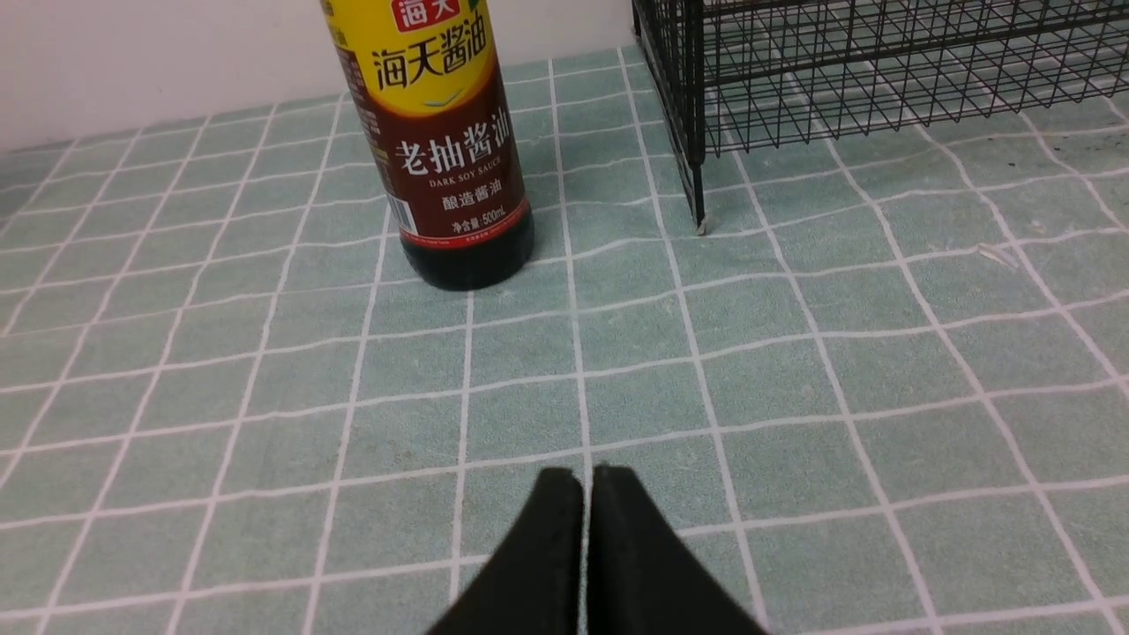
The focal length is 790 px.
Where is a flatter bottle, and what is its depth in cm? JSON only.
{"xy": [417, 54], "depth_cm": 28.4}
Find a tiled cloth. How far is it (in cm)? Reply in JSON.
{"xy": [852, 386], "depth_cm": 30.2}
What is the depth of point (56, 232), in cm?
46.1
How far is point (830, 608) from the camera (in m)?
0.241
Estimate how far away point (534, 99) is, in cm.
50.1
